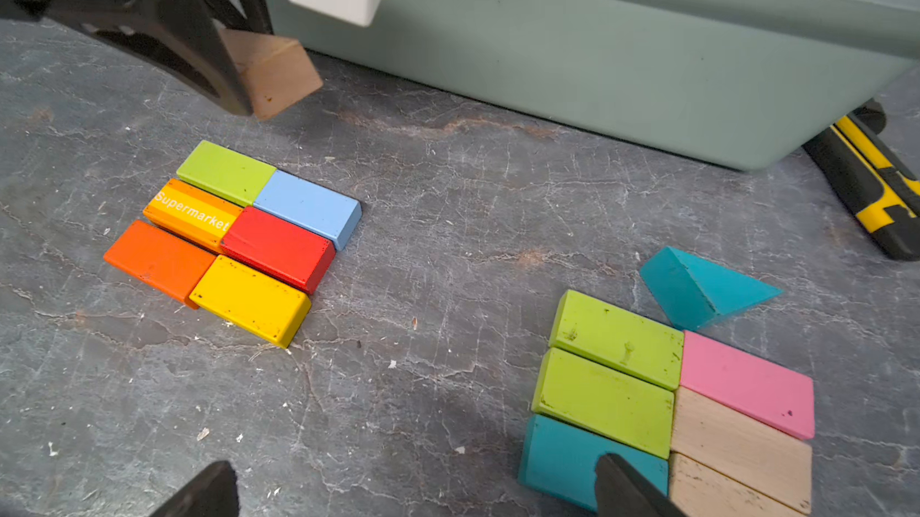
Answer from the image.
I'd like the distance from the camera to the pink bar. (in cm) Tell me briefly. I'd estimate 18.0 cm.
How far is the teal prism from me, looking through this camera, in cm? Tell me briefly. Estimated at 16.8 cm.
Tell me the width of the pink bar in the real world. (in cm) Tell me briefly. I'd put it at 2.9 cm.
